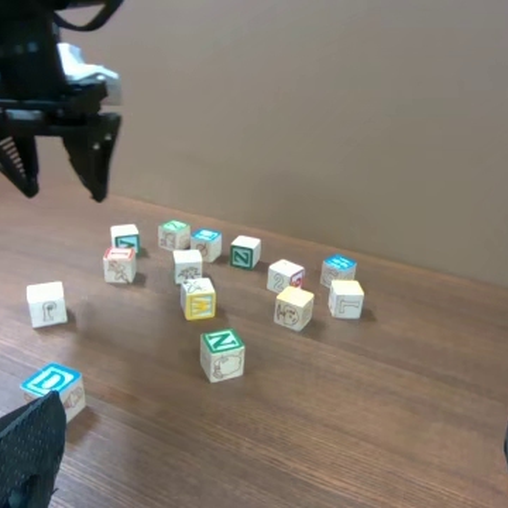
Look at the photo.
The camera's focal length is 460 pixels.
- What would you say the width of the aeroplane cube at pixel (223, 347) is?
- approx. 3.5 cm
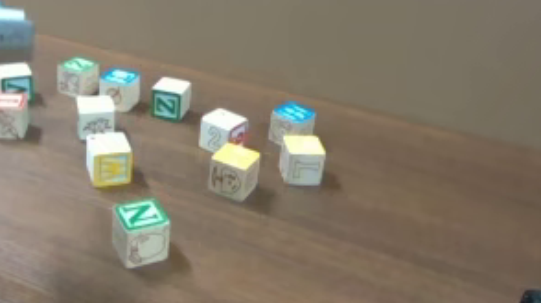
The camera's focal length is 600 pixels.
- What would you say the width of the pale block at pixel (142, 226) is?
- approx. 3.6 cm
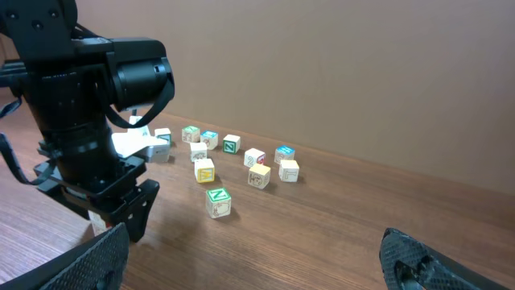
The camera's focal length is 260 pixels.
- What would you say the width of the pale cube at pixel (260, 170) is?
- approx. 3.7 cm
